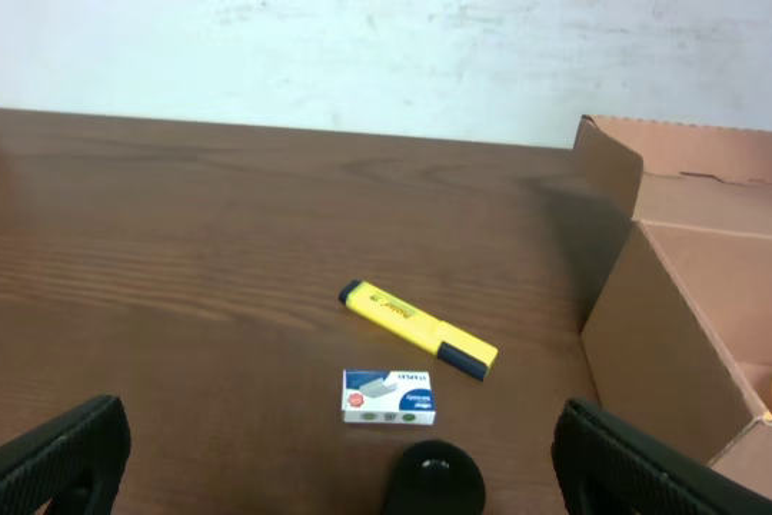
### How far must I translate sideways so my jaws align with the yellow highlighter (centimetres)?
Right: 6 centimetres.

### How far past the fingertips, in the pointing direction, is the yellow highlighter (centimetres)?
19 centimetres.

